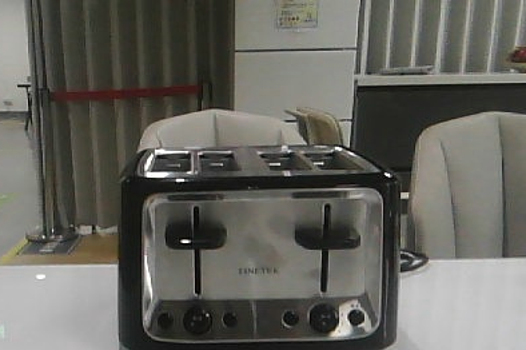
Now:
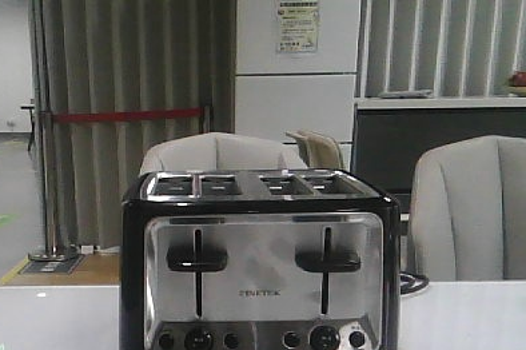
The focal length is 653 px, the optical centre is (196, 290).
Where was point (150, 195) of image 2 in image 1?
[147, 172]
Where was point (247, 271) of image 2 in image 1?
[246, 249]
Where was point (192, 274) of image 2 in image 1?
[191, 252]
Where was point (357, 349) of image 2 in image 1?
[356, 327]
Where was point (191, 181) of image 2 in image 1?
[189, 157]
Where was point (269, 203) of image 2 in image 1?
[267, 179]
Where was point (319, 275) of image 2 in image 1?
[318, 253]
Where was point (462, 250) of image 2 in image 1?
[462, 228]
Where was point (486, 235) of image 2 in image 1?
[487, 213]
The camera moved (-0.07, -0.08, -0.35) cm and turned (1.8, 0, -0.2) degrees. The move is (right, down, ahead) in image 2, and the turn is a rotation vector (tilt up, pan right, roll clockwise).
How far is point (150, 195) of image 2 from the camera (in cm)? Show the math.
Same point in image 1: (147, 172)
Lens distortion: small
Without the rotation = (147, 172) rotated by (-1.8, 0, 0.2) degrees = (148, 193)
Shift in x = 148 - 150 = -2 px, too small to triangulate
Depth ~ 60.9 cm
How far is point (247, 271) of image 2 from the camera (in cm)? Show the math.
Same point in image 1: (246, 249)
Lens distortion: small
Without the rotation = (246, 249) rotated by (-1.8, 0, 0.2) degrees = (246, 270)
Shift in x = 246 - 247 = -1 px, too small to triangulate
Depth ~ 58.3 cm
